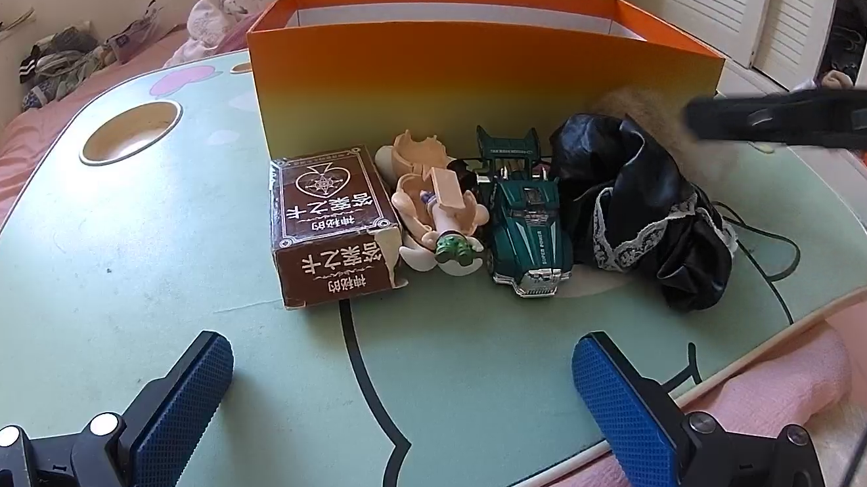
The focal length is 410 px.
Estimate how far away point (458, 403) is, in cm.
10.4
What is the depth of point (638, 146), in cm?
11.6
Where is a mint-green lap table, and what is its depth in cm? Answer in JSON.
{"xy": [75, 295], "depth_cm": 12.5}
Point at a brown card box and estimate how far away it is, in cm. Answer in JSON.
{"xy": [334, 226], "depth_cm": 12.0}
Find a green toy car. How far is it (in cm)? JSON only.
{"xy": [528, 222], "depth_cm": 12.4}
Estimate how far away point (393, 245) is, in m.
0.12
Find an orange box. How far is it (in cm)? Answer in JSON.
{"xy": [482, 84], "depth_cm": 15.1}
